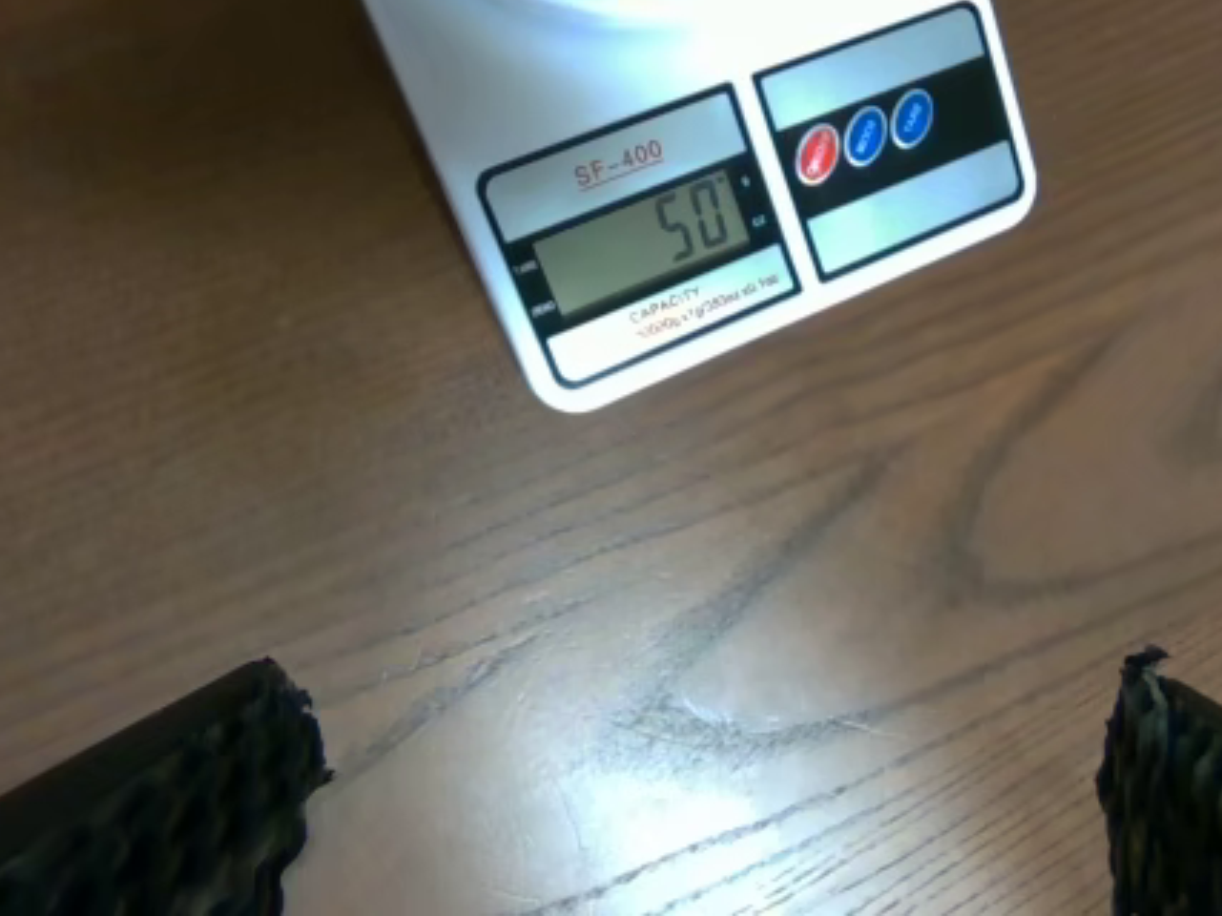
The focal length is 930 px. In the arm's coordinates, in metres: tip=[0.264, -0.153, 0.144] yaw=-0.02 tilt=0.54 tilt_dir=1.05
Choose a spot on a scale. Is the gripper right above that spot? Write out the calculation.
Scale: pixel (725, 138)
Spot straight below the gripper: (551, 536)
Offset right in the picture ≈ 0.038 m
Offset up in the picture ≈ 0.101 m
Picture right, in the arm's axes = (cos(yaw), sin(yaw)) = (cos(-0.02), sin(-0.02)) = (1.000, -0.020)
Picture up, in the arm's axes = (-sin(yaw), cos(yaw)) = (0.020, 1.000)
Move = offset right × picture right + offset up × picture up = 0.038 × (1.000, -0.020) + 0.101 × (0.020, 1.000) = (0.040, 0.100) m
Goal = tip + move = (0.264, -0.153) + (0.040, 0.100) = (0.304, -0.053) m
Length of the move = √(0.040² + 0.100²) = 0.108 m
Lined up (within 0.02 m)? 0.108 ≥ 0.02, so no
